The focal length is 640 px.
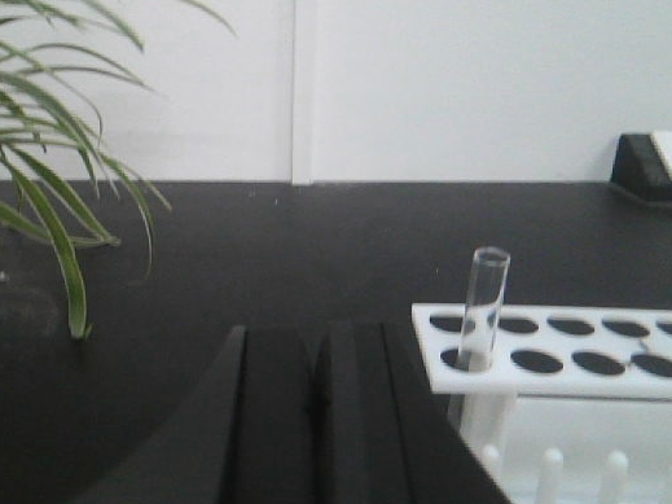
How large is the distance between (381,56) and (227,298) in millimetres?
415

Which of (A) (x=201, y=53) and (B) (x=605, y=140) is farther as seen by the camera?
(B) (x=605, y=140)

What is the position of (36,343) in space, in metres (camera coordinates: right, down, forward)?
(-0.221, 0.068, 0.473)

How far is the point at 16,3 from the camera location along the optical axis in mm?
405

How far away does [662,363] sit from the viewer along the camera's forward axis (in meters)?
0.321

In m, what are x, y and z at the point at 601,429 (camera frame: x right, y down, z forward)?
(0.134, 0.089, 0.338)

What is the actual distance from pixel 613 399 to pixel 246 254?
37.8 cm

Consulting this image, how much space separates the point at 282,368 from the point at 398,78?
29.96 inches

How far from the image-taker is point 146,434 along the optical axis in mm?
391

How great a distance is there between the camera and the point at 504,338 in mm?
335

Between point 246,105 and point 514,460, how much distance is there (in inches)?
23.48

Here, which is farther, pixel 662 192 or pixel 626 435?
pixel 662 192

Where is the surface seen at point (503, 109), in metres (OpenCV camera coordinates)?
(0.223, -0.191, 0.856)

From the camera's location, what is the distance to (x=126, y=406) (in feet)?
1.359

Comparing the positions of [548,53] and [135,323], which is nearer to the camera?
[135,323]

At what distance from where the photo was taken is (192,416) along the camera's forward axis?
88mm

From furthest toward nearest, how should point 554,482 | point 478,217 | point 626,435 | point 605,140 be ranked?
point 605,140
point 478,217
point 626,435
point 554,482

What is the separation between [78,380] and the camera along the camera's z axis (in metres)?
0.436

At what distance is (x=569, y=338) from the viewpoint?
1.101 feet

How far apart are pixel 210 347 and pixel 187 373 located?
0.035 meters

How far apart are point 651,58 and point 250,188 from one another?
21.76 inches

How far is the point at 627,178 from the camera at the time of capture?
87.8cm

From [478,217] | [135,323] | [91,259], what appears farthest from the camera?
[478,217]
